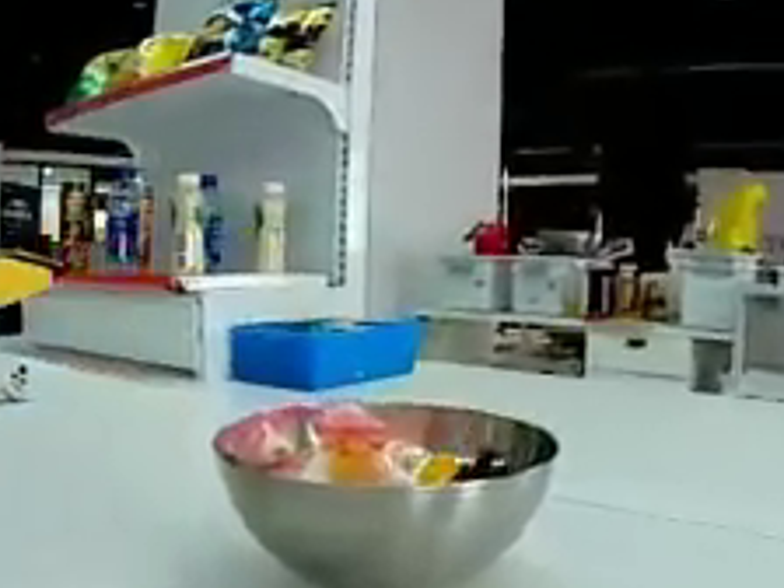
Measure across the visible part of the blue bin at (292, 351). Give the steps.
Actual size ≈ 31.4 cm
Edge pixels: (232, 355), (418, 355)
Size in pixels = 418 − 232 = 186 px
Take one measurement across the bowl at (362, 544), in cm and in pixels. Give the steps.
Actual size ≈ 15.7 cm
Edge pixels: (246, 525), (547, 480)
Size in pixels = √((547 − 246)² + (525 − 480)²) = 304 px
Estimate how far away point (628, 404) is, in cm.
103.7
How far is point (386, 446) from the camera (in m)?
0.408
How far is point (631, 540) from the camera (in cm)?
51.2
